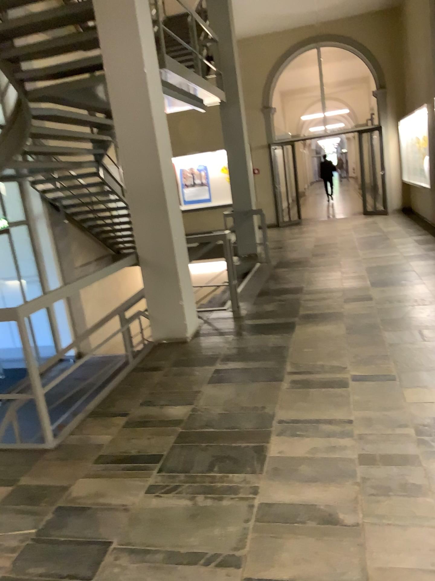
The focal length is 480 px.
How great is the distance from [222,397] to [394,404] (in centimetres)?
112

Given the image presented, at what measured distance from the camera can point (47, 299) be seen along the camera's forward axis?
10.4 feet

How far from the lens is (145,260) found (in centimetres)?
453

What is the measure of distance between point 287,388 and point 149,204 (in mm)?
2091

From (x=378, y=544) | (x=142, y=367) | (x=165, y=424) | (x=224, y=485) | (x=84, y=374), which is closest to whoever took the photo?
(x=378, y=544)

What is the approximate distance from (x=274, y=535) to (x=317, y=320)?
2.80 m

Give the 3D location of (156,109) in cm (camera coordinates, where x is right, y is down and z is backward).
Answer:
(-56, -161, -432)

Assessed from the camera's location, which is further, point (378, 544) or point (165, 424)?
point (165, 424)

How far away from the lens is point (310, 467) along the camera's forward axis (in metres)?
2.40

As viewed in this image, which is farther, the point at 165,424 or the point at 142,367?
the point at 142,367

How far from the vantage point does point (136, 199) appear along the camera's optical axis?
14.2 feet

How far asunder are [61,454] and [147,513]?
87 centimetres

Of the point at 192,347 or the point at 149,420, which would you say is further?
the point at 192,347

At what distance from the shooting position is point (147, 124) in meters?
4.26

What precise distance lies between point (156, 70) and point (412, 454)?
3.79m

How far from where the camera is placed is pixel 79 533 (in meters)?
2.17

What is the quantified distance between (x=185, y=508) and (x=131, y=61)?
11.9 ft

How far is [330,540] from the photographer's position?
75.8 inches

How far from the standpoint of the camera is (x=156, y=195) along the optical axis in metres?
4.34

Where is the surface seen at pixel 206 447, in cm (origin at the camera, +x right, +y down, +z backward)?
(-7, 89, -272)

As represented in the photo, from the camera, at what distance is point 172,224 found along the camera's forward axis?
448 centimetres

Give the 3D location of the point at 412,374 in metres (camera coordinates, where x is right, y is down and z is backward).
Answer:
(1.32, 0.58, -3.28)

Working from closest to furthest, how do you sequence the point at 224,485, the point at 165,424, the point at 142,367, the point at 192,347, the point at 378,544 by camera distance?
the point at 378,544 → the point at 224,485 → the point at 165,424 → the point at 142,367 → the point at 192,347
